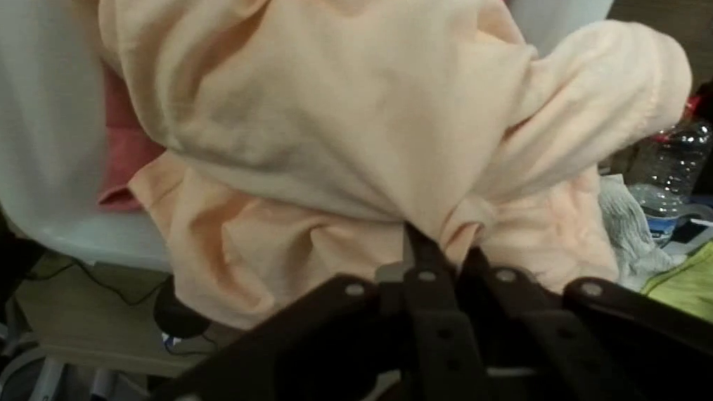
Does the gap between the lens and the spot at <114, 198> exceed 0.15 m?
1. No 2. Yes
2
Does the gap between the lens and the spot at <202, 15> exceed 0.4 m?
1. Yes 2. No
2
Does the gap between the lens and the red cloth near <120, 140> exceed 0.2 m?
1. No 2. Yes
2
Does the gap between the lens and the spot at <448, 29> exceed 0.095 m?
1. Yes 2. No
1
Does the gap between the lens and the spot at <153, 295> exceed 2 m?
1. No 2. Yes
1
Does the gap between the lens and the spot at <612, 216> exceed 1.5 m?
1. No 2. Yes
1
